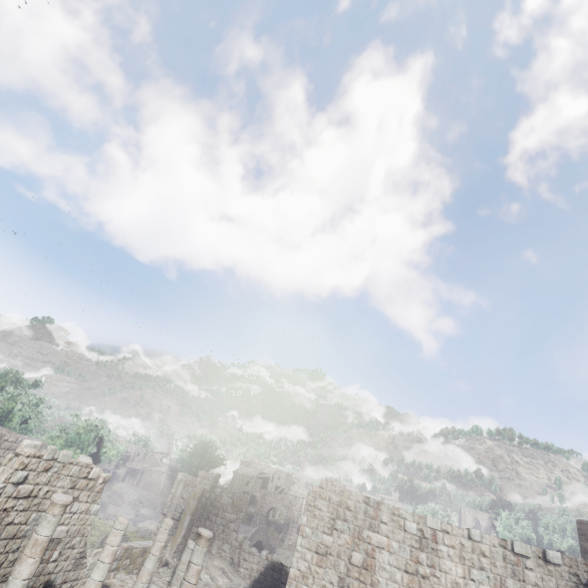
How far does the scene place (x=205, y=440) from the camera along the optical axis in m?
69.6

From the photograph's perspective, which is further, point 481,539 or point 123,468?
point 123,468

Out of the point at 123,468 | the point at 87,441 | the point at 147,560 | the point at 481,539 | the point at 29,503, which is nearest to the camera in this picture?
the point at 29,503

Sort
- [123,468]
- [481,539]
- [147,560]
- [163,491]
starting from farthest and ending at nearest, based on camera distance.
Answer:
[123,468], [163,491], [147,560], [481,539]

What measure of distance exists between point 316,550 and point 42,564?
413 inches

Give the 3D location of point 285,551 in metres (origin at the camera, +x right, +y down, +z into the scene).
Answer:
(-1.46, 40.80, 48.22)

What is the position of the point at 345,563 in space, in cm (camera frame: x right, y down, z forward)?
(197, 1064, 1208)

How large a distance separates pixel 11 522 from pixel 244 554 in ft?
50.4

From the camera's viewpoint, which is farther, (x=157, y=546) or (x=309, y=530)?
(x=157, y=546)

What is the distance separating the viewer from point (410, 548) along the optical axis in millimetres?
12091

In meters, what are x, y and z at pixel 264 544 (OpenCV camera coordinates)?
(-4.29, 36.03, 43.70)

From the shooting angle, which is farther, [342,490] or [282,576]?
[282,576]

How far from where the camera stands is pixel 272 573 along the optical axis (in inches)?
772

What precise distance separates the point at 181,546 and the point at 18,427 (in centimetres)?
2116

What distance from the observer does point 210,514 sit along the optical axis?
22002 millimetres

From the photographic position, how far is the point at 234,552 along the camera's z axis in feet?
67.5

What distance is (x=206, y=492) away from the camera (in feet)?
74.3

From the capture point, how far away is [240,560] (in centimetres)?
2027

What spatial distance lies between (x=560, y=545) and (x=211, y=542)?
67511 mm

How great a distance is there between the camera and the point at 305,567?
11.9 metres

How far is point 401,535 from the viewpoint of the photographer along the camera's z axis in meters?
12.4

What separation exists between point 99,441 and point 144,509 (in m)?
33.8

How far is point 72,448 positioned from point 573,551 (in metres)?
78.4
